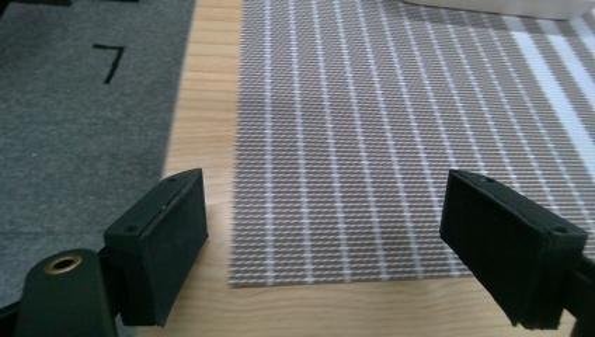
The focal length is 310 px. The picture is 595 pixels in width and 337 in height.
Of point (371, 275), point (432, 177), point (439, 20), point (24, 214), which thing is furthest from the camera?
point (24, 214)

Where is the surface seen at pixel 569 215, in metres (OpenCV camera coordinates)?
(0.108, 0.019, 0.120)

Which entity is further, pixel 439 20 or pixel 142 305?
pixel 439 20

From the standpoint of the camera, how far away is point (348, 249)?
0.343 ft

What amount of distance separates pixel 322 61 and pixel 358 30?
0.032 meters

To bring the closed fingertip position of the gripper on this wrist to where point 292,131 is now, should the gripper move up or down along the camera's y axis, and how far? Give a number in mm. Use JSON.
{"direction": "up", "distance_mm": 23}

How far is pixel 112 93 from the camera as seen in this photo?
884 mm

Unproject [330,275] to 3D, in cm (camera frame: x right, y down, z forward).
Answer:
(1.1, 3.5, 10.0)

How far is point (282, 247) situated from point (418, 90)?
0.098 metres

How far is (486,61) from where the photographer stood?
159 millimetres

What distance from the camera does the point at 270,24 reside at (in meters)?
0.153

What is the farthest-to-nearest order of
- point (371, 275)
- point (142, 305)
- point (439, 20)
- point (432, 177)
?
point (439, 20) > point (432, 177) > point (371, 275) > point (142, 305)

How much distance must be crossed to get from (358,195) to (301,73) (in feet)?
0.208

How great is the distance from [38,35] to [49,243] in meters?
0.704

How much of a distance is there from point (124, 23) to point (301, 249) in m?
1.203

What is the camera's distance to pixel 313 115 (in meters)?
0.129

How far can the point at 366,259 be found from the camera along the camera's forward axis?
104 millimetres

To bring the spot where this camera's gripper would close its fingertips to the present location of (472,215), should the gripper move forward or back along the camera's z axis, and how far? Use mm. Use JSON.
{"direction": "back", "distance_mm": 33}

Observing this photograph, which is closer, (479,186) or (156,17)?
(479,186)

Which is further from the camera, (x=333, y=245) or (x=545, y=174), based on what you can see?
(x=545, y=174)

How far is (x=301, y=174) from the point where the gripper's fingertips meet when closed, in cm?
1.0

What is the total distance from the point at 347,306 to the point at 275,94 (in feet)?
0.288

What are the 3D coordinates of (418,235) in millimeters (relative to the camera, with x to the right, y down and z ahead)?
(44, 24, 110)

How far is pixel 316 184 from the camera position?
11.5cm

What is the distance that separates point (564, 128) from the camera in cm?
14.3

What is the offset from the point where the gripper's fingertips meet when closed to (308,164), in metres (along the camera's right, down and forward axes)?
(-0.006, -0.009, 0.005)

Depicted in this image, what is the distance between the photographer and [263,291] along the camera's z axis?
0.096 metres
